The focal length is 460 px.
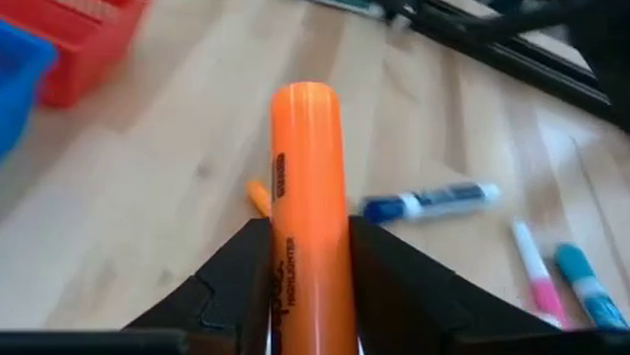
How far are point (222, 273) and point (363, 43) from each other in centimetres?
41.8

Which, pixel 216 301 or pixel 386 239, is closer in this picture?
pixel 216 301

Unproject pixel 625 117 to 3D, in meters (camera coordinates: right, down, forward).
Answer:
(0.127, -0.025, 0.199)

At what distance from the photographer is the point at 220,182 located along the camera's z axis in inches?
10.67

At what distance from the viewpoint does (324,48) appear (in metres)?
0.42

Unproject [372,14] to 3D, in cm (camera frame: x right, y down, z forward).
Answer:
(6.2, -17.7, 50.0)

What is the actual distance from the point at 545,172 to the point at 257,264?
411 millimetres

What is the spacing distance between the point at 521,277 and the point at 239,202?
19.7 centimetres

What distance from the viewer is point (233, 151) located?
29.2cm

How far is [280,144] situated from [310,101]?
0.042 ft

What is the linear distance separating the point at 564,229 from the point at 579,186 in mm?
77

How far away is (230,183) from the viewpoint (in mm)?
273

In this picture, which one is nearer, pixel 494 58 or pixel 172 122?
pixel 172 122

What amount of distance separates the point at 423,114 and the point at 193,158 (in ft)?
0.73

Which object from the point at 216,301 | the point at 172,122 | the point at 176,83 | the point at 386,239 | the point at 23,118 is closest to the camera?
the point at 216,301

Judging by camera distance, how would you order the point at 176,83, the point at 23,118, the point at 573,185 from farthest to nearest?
the point at 573,185
the point at 176,83
the point at 23,118

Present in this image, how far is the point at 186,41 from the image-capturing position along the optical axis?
34.7 cm

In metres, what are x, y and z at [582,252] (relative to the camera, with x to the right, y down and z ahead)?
(0.203, 0.056, 0.372)

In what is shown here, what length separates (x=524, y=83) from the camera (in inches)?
21.47

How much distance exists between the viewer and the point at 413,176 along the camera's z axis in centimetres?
35.0

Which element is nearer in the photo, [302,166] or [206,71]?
[302,166]

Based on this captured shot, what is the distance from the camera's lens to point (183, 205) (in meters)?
0.25

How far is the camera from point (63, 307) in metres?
0.19
